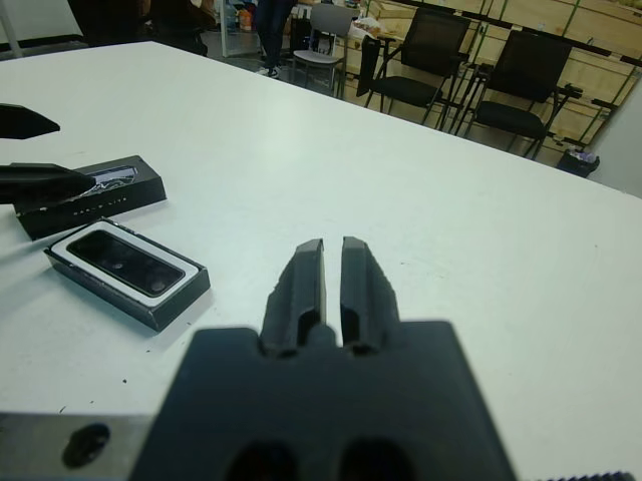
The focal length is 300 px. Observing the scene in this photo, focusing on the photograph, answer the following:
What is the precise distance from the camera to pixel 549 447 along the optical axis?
0.186 m

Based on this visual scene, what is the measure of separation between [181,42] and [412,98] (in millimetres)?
1744

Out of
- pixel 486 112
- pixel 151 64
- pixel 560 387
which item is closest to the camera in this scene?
pixel 560 387

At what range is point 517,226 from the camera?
1.218 feet

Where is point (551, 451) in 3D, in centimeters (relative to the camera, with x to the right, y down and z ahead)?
(13.9, 12.3, 18.4)

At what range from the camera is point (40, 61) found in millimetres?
564

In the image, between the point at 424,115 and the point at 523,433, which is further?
the point at 424,115

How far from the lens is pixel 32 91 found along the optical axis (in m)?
0.453

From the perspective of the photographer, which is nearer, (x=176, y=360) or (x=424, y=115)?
(x=176, y=360)

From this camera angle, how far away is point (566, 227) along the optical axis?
1.270 feet

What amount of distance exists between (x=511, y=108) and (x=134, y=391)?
2680 mm

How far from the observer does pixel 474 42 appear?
222.1 centimetres

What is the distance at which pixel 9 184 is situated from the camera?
188 mm

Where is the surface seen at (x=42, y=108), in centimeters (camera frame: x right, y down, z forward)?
(-41.6, -21.4, 41.4)

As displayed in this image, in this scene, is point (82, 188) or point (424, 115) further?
point (424, 115)

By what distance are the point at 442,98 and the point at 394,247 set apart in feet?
8.155

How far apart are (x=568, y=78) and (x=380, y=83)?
131.2cm

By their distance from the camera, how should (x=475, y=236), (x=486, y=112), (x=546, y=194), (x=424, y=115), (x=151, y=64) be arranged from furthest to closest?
(x=424, y=115) > (x=486, y=112) > (x=151, y=64) > (x=546, y=194) > (x=475, y=236)

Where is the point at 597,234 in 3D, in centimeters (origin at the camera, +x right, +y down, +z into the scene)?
(35.2, -2.9, 38.8)

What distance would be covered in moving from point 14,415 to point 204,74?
0.682 m

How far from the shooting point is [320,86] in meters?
2.773

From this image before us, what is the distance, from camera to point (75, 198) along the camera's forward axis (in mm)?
248

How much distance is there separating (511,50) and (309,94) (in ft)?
6.950
